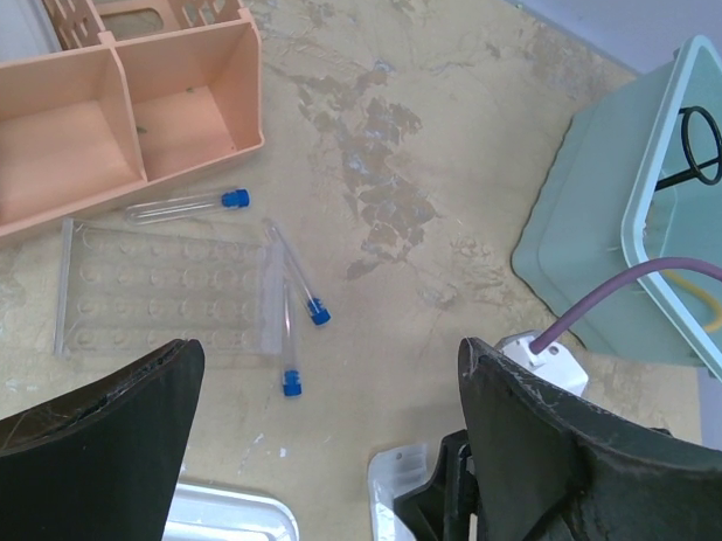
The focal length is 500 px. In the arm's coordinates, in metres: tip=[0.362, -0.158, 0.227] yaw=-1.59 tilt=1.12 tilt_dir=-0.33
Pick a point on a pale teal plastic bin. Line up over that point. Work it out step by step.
Pale teal plastic bin: at (589, 234)
Going straight down, the gripper lands at: (167, 357)
Gap right in the image: about 0.313 m
Gap up in the image: about 0.104 m
Image right, in the arm's axes = (cos(yaw), sin(yaw)) = (cos(-1.59), sin(-1.59)) = (-0.019, -1.000)
Image up, in the arm's axes = (-sin(yaw), cos(yaw)) = (1.000, -0.019)
Move = gap right * image right + gap up * image up = 0.313 * (-0.019, -1.000) + 0.104 * (1.000, -0.019) = (0.098, -0.315) m
Target = tip + move = (0.362, -0.158) + (0.098, -0.315) = (0.460, -0.473) m
Distance to move = sqrt(0.098^2 + (-0.315)^2) = 0.330 m
Lined up to begin with (within 0.02 m)? 0.330 >= 0.02, so no
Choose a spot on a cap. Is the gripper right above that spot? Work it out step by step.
Cap: at (235, 199)
Going straight down, the gripper lands at: (167, 357)
Gap right in the image: about 0.036 m
Gap up in the image: about 0.110 m
Image right, in the arm's axes = (cos(yaw), sin(yaw)) = (cos(-1.59), sin(-1.59)) = (-0.019, -1.000)
Image up, in the arm's axes = (-sin(yaw), cos(yaw)) = (1.000, -0.019)
Move = gap right * image right + gap up * image up = 0.036 * (-0.019, -1.000) + 0.110 * (1.000, -0.019) = (0.109, -0.038) m
Target = tip + move = (0.362, -0.158) + (0.109, -0.038) = (0.471, -0.196) m
Distance to move = sqrt(0.109^2 + (-0.038)^2) = 0.115 m
Lined up (within 0.02 m)? 0.115 >= 0.02, so no
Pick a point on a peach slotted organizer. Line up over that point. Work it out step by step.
Peach slotted organizer: at (5, 146)
Going straight down, the gripper lands at: (167, 357)
Gap right in the image: about -0.099 m
Gap up in the image: about 0.110 m
Image right, in the arm's axes = (cos(yaw), sin(yaw)) = (cos(-1.59), sin(-1.59)) = (-0.019, -1.000)
Image up, in the arm's axes = (-sin(yaw), cos(yaw)) = (1.000, -0.019)
Move = gap right * image right + gap up * image up = -0.099 * (-0.019, -1.000) + 0.110 * (1.000, -0.019) = (0.112, 0.097) m
Target = tip + move = (0.362, -0.158) + (0.112, 0.097) = (0.474, -0.061) m
Distance to move = sqrt(0.112^2 + 0.097^2) = 0.148 m
Lined up to begin with (within 0.02 m)? 0.148 >= 0.02, so no
